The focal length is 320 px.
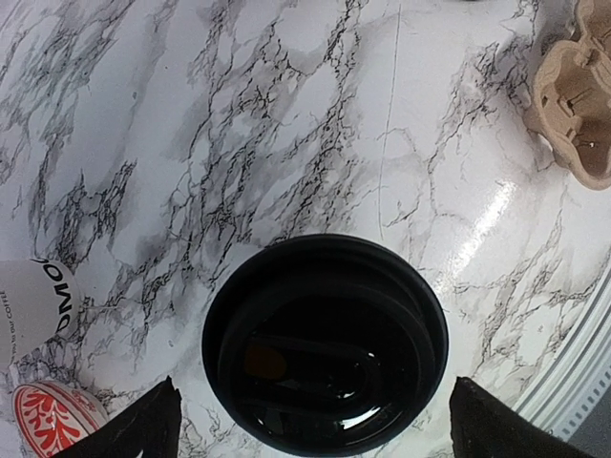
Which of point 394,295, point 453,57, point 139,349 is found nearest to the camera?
point 394,295

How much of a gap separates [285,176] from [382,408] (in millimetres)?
160

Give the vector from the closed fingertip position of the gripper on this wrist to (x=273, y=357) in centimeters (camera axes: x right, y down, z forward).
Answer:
(-1.3, -1.5, 0.2)

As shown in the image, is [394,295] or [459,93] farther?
[459,93]

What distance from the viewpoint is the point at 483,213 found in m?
0.214

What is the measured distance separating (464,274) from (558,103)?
0.172 m

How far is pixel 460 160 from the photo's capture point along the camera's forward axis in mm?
212

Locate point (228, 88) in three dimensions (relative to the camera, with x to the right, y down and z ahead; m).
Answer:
(-0.060, -0.107, 0.212)

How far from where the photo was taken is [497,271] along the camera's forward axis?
21.7 cm

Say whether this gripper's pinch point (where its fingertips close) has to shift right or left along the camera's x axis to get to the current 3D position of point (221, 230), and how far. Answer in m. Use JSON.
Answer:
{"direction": "left", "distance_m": 0.064}

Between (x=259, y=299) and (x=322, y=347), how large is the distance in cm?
2.3

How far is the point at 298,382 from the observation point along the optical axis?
9.7 cm

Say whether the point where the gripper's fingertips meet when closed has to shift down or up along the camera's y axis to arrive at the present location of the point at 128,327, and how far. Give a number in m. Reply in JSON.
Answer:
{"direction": "down", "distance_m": 0.022}

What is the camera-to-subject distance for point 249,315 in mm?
91

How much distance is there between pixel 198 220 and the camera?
22.0 centimetres

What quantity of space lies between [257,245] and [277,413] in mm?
136

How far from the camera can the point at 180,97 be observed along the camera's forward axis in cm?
21.4

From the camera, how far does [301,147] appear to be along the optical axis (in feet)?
0.703

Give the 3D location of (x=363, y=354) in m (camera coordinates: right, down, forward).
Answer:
(0.015, 0.035, 0.091)

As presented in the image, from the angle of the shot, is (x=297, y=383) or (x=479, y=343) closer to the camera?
(x=297, y=383)

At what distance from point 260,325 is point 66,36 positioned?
0.339 metres

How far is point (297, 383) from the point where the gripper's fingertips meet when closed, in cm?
0.9

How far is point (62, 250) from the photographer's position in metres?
0.225

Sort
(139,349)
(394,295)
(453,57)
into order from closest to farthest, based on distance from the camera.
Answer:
(394,295) < (453,57) < (139,349)

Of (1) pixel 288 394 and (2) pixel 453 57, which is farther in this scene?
(2) pixel 453 57

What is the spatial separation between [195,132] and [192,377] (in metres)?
0.189

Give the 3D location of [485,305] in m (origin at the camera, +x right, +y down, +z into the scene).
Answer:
(0.133, 0.054, 0.219)
